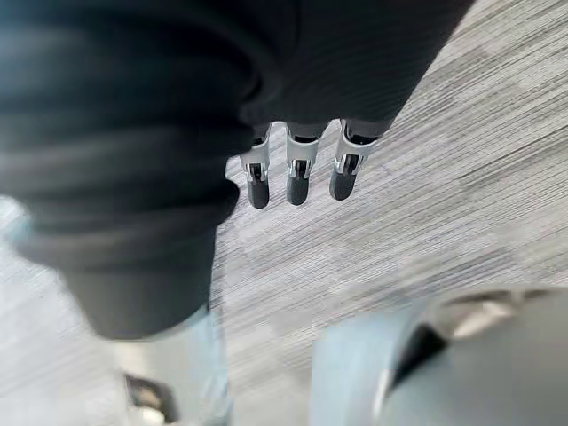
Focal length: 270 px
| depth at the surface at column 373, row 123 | 116 millimetres. |
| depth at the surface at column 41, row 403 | 841 millimetres. |
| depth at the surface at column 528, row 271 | 447 millimetres. |
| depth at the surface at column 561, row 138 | 453 millimetres. |
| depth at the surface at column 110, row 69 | 35 millimetres. |
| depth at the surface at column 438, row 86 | 543 millimetres. |
